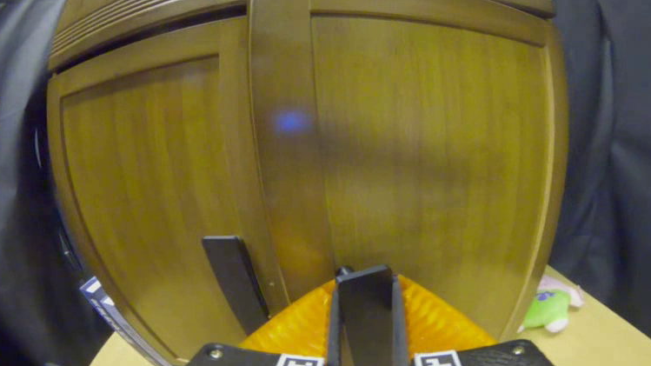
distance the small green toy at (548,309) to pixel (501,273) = 10.9 in.
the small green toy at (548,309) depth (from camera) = 13.3 in.
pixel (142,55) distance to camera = 6.6 in.
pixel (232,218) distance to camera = 8.5 in.
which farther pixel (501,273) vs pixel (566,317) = Pixel (566,317).
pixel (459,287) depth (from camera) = 9.2 in.
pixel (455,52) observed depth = 6.3 in.
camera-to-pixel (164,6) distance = 5.9 in.
